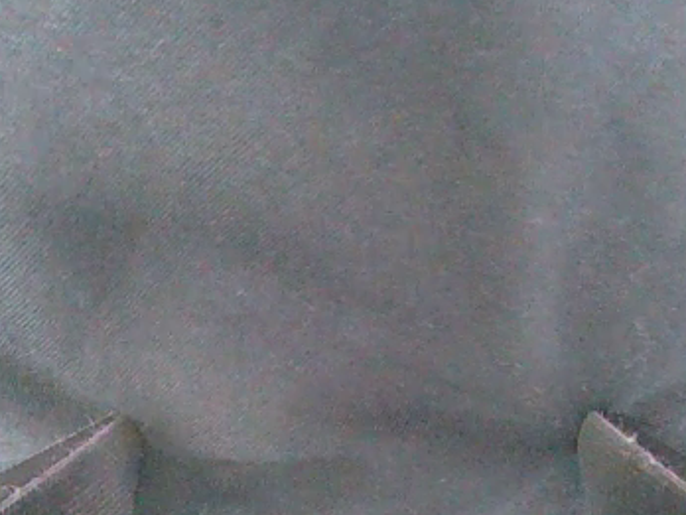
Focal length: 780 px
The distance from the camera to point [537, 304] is 5 inches.
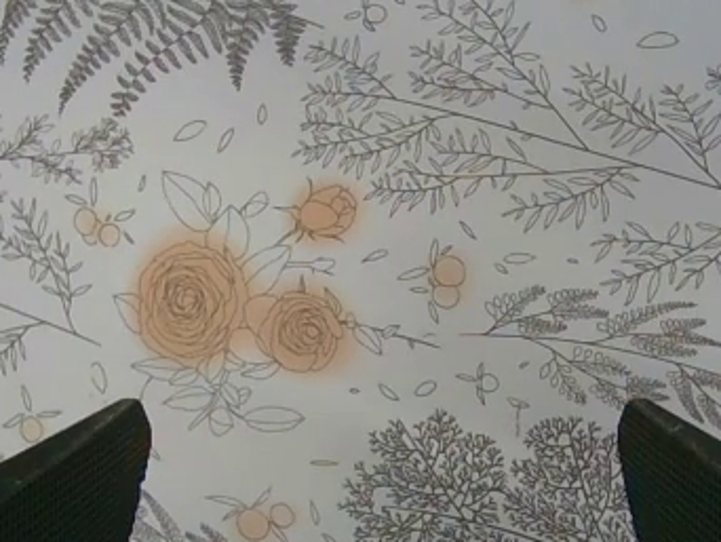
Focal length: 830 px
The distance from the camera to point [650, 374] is 10 inches.
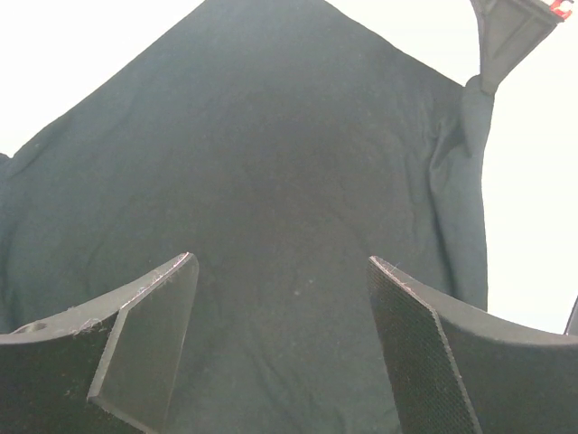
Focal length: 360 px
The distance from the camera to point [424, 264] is 15 inches.
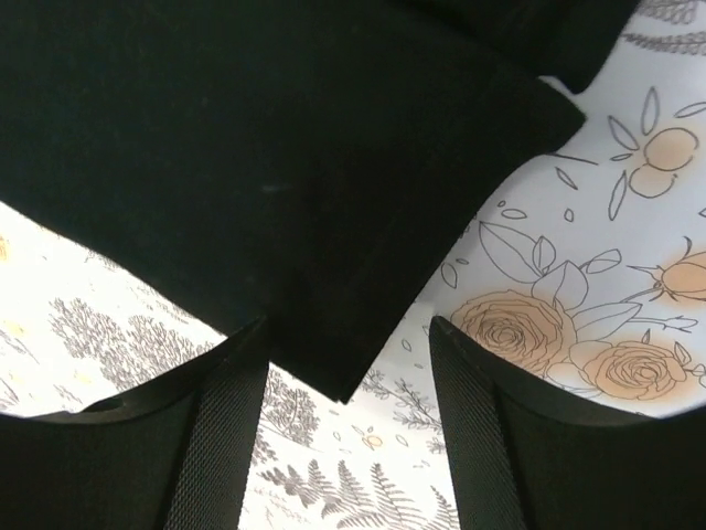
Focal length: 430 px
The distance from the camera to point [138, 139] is 5 inches.
